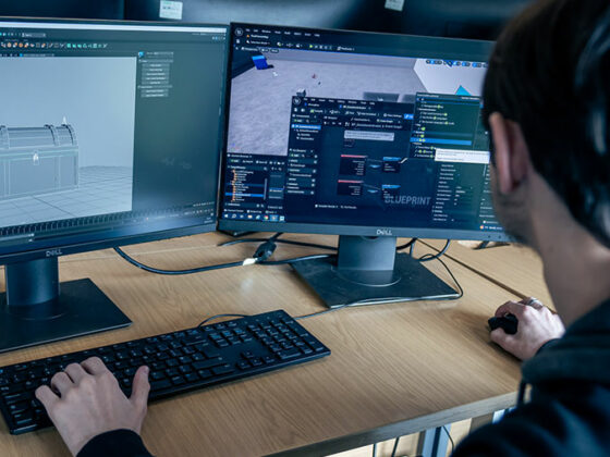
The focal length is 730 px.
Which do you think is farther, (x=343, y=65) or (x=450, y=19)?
(x=450, y=19)

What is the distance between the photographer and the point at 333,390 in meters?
1.10

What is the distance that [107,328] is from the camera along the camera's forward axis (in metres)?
1.21

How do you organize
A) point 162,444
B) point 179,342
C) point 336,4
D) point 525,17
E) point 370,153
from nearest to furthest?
point 525,17 → point 162,444 → point 179,342 → point 370,153 → point 336,4

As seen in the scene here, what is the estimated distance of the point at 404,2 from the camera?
1.74m

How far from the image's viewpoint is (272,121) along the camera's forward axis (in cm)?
133

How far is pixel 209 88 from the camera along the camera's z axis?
126 cm

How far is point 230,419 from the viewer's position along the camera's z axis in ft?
3.29

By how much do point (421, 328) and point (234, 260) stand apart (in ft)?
1.41

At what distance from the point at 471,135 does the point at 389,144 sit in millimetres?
164

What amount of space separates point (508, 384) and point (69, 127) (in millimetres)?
804

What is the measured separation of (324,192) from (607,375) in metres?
0.79

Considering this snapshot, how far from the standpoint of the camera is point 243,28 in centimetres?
127

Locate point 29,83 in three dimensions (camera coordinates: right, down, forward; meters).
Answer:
(-0.41, -0.22, 1.07)

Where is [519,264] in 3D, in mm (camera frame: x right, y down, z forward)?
(493, 84, 1677)

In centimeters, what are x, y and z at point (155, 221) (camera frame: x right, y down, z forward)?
(-27, -1, 128)

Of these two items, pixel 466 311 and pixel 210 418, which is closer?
pixel 210 418

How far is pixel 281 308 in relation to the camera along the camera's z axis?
4.41 feet

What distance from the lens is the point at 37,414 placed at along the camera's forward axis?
0.95 meters

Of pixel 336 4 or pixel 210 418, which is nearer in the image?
pixel 210 418

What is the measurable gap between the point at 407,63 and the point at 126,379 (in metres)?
0.74

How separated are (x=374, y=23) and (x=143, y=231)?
832mm

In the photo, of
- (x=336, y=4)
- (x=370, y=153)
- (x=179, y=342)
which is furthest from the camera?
(x=336, y=4)
